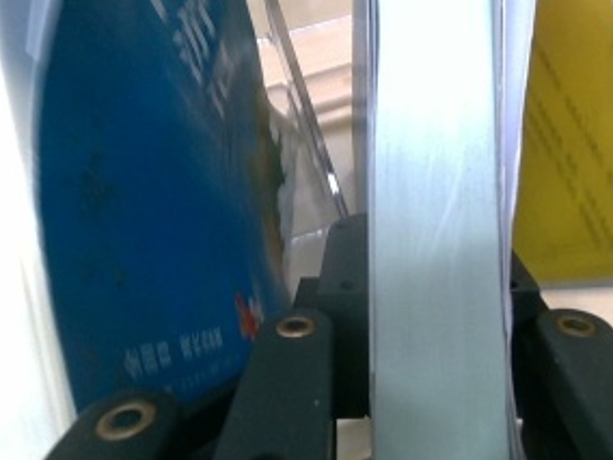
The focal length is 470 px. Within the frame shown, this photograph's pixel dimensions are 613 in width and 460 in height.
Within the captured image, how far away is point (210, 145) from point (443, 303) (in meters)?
0.113

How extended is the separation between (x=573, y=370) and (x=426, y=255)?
2.4cm

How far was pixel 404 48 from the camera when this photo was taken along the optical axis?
0.068 metres

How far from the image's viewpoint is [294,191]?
0.316m

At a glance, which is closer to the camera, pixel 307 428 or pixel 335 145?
pixel 307 428

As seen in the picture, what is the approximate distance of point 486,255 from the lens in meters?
0.065

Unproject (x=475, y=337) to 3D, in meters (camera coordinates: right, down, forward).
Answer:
(0.024, 0.015, 0.064)

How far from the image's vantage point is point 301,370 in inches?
2.47

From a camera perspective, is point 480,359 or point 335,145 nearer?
point 480,359

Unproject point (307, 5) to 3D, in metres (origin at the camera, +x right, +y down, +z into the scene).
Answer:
(0.001, -0.158, 0.330)

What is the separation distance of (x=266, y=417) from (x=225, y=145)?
5.28 inches

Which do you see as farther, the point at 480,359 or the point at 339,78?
the point at 339,78

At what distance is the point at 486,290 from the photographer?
0.065 metres

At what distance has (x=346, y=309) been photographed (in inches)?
3.05

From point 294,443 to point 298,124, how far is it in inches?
11.30

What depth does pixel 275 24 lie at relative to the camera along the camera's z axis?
0.329 metres

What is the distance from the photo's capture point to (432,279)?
66mm

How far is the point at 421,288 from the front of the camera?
6.6 centimetres

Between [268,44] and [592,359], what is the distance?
312mm

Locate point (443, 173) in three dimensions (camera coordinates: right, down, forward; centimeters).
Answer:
(2.0, -0.8, 6.7)

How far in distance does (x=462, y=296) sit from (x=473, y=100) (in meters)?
0.029
